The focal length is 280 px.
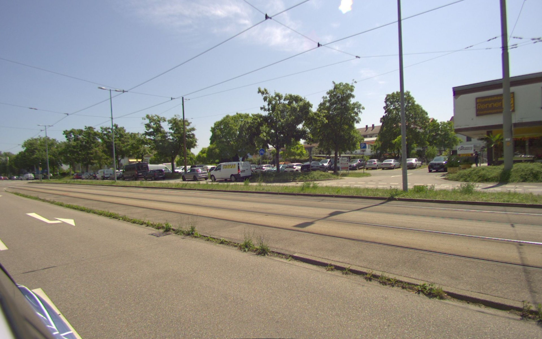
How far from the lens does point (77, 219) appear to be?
391 inches

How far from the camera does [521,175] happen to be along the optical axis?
1521 centimetres

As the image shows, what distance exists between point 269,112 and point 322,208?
21.0 metres

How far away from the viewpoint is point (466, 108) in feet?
74.8

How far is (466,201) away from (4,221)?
15399mm

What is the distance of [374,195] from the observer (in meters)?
11.0

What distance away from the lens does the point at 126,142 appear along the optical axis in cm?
4621

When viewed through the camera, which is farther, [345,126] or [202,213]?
[345,126]

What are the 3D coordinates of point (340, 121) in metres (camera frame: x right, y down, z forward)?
(8.26, -5.19, 31.71)

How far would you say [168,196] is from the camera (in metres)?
16.6

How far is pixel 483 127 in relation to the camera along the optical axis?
72.9 feet

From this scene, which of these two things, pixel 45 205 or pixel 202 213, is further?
pixel 45 205

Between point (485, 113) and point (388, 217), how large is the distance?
2069 cm

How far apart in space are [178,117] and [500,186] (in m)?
38.7

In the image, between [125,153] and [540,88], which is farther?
[125,153]

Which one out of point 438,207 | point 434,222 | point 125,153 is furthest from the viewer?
point 125,153

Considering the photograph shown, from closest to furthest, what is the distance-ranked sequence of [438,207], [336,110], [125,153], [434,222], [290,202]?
[434,222] → [438,207] → [290,202] → [336,110] → [125,153]

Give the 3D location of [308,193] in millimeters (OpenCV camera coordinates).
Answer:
(1880, 1094, 12534)

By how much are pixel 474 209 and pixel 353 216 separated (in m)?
3.49

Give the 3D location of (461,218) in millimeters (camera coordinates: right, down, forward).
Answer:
(4810, 1194, 6976)

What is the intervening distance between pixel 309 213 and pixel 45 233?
23.8ft

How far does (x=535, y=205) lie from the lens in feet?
25.0

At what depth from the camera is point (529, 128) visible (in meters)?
21.9
